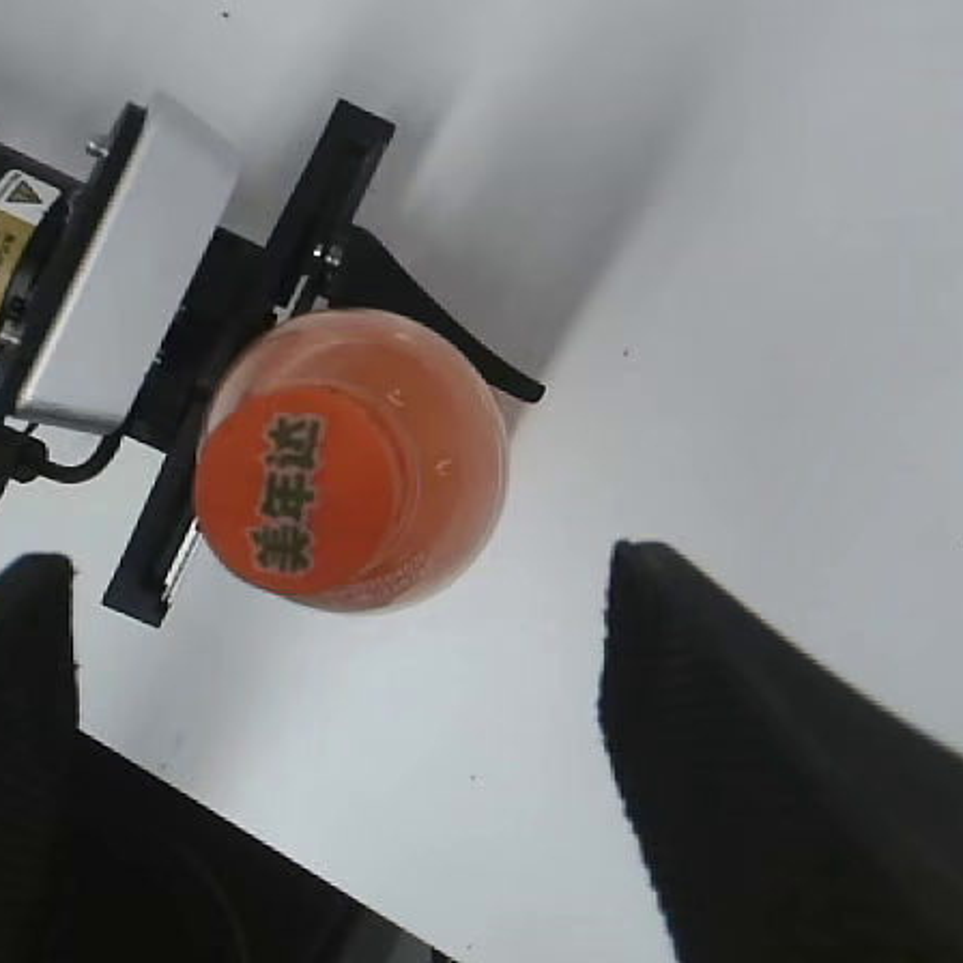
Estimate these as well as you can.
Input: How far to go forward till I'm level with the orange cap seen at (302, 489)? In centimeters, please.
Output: roughly 3.2 cm
